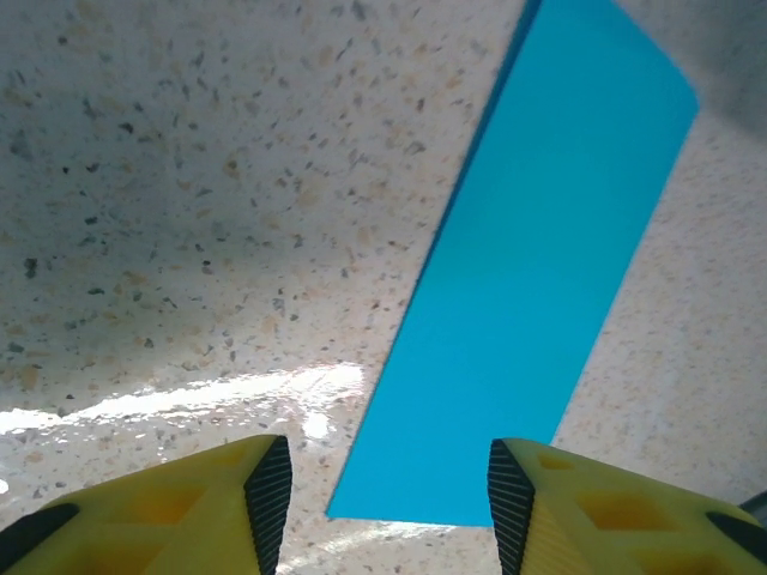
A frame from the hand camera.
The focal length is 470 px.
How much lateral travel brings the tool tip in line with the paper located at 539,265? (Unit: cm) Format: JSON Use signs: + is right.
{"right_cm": 5.6}

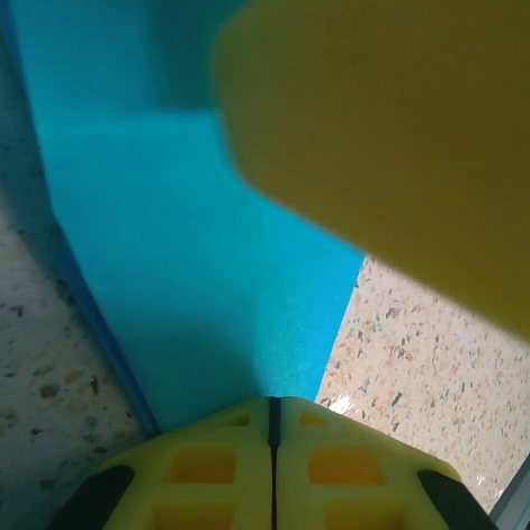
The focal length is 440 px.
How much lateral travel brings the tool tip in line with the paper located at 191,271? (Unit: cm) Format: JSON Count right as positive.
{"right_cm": -1.4}

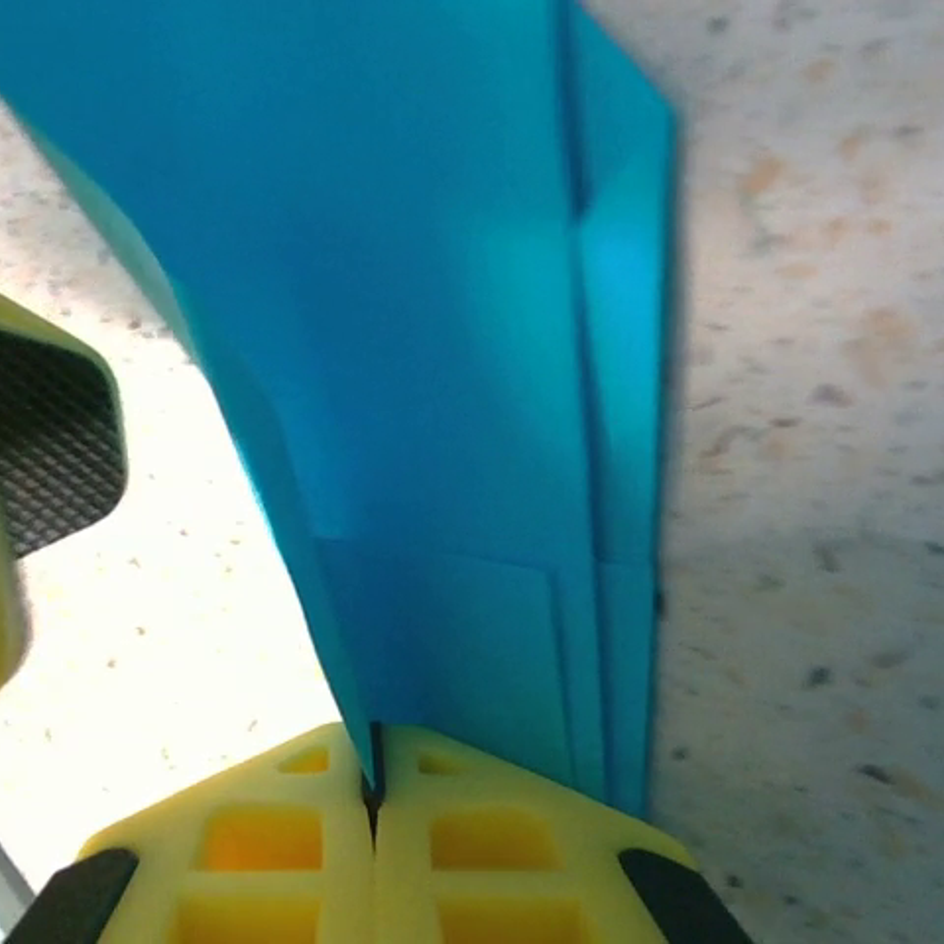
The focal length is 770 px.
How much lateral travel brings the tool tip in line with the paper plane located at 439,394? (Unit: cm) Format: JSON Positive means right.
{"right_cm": 0.7}

